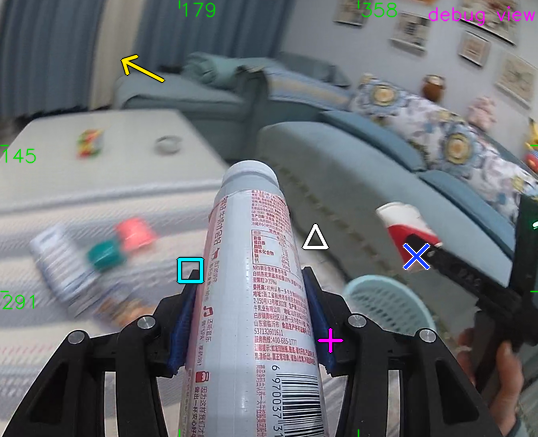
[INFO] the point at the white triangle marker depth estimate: 1.056 metres
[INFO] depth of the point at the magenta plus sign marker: 0.073 metres
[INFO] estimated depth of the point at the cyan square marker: 0.336 metres
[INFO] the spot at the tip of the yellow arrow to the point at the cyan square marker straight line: 2.052 metres
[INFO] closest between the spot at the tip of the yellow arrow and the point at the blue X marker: The point at the blue X marker
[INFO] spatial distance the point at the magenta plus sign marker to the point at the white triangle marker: 1.000 metres
